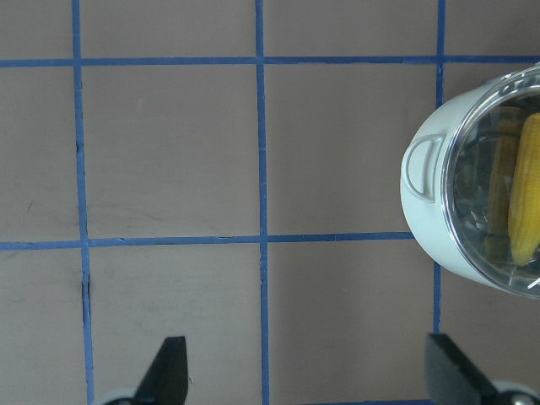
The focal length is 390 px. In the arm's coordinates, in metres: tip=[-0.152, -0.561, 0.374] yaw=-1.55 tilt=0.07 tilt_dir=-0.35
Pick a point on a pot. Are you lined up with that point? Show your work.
Pot: pixel (469, 187)
Going straight down, the gripper lands at: (274, 234)
Error right in the image ≈ 0.250 m
Error up in the image ≈ 0.063 m
Image right, in the arm's axes = (cos(yaw), sin(yaw)) = (cos(-1.55), sin(-1.55)) = (0.021, -1.000)
Image up, in the arm's axes = (-sin(yaw), cos(yaw)) = (1.000, 0.021)
Move = error right * image right + error up * image up = 0.250 * (0.021, -1.000) + 0.063 * (1.000, 0.021) = (0.068, -0.249) m
Target = tip + move = (-0.152, -0.561) + (0.068, -0.249) = (-0.084, -0.810) m
Distance to move = sqrt(0.068^2 + (-0.249)^2) = 0.258 m
Lined up (within 0.02 m)? 0.258 >= 0.02, so no
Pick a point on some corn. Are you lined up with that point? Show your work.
Corn: pixel (524, 211)
Going straight down, the gripper lands at: (274, 234)
Error right in the image ≈ 0.291 m
Error up in the image ≈ 0.035 m
Image right, in the arm's axes = (cos(yaw), sin(yaw)) = (cos(-1.55), sin(-1.55)) = (0.021, -1.000)
Image up, in the arm's axes = (-sin(yaw), cos(yaw)) = (1.000, 0.021)
Move = error right * image right + error up * image up = 0.291 * (0.021, -1.000) + 0.035 * (1.000, 0.021) = (0.041, -0.290) m
Target = tip + move = (-0.152, -0.561) + (0.041, -0.290) = (-0.111, -0.851) m
Distance to move = sqrt(0.041^2 + (-0.290)^2) = 0.293 m
Lined up (within 0.02 m)? 0.293 >= 0.02, so no
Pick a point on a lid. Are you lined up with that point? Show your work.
Lid: pixel (490, 190)
Going straight down, the gripper lands at: (274, 234)
Error right in the image ≈ 0.277 m
Error up in the image ≈ 0.059 m
Image right, in the arm's axes = (cos(yaw), sin(yaw)) = (cos(-1.55), sin(-1.55)) = (0.021, -1.000)
Image up, in the arm's axes = (-sin(yaw), cos(yaw)) = (1.000, 0.021)
Move = error right * image right + error up * image up = 0.277 * (0.021, -1.000) + 0.059 * (1.000, 0.021) = (0.065, -0.276) m
Target = tip + move = (-0.152, -0.561) + (0.065, -0.276) = (-0.087, -0.837) m
Distance to move = sqrt(0.065^2 + (-0.276)^2) = 0.284 m
Lined up (within 0.02 m)? 0.284 >= 0.02, so no
